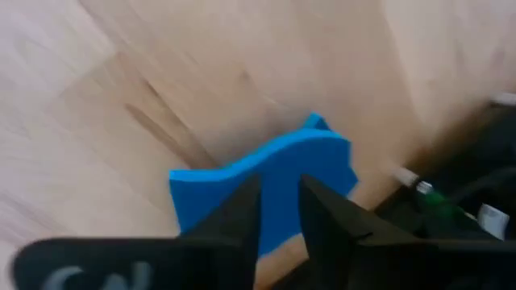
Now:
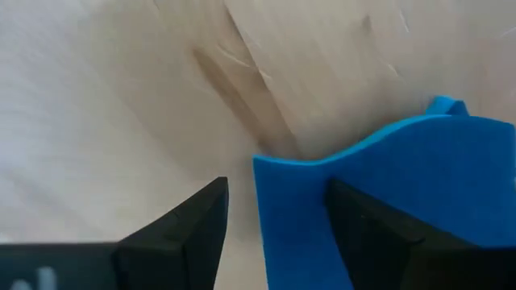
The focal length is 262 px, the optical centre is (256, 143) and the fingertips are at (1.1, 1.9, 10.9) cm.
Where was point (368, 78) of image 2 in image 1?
[256, 107]
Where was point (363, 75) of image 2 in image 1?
[251, 105]
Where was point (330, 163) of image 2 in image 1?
[228, 173]
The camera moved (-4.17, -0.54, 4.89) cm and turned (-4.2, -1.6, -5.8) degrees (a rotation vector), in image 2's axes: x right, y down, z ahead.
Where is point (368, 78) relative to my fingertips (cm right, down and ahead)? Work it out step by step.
Same point in image 1: (256, 107)
Lens distortion: small
With the camera's turn undone = (256, 107) rotated by (4.2, 1.6, 5.8) degrees = (268, 88)
Parallax in x = 268 - 368 = -100 px
Pixels from centre = 268 - 256 = 12 px
Depth = (focal length * move right - pixels from centre * move ahead) / parallax = (262 * (-4.17) - 12 * 4.89) / (-100) = (-1092.54 - 58.68) / (-100) = -1151.22 / (-100) = 11.5 cm
Right of the camera = (x - centre x) * depth / focal length = (368 - 256) * 11.5 / 262 = 4.9 cm
Down from the camera = (y - centre y) * depth / focal length = (78 - 143) * 11.5 / 262 = -2.9 cm
Offset = (right, down, depth) - fingertips = (4.9, -2.9, 11.5) - (1.1, 1.9, 10.9) = (3.8, -4.8, 0.6) cm
Between the fingers? no
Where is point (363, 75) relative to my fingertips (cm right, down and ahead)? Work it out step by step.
Same point in image 1: (251, 105)
Lens distortion: small
With the camera's turn undone = (251, 105) rotated by (4.2, 1.6, 5.8) degrees = (263, 85)
Parallax in x = 263 - 363 = -100 px
Pixels from centre = 263 - 256 = 7 px
Depth = (focal length * move right - pixels from centre * move ahead) / parallax = (262 * (-4.17) - 7 * 4.89) / (-100) = (-1092.54 - 34.23) / (-100) = -1126.77 / (-100) = 11.3 cm
Right of the camera = (x - centre x) * depth / focal length = (363 - 256) * 11.3 / 262 = 4.6 cm
Down from the camera = (y - centre y) * depth / focal length = (75 - 143) * 11.3 / 262 = -2.9 cm
Offset = (right, down, depth) - fingertips = (4.6, -2.9, 11.3) - (1.1, 1.9, 10.9) = (3.5, -4.8, 0.4) cm
Between the fingers? no
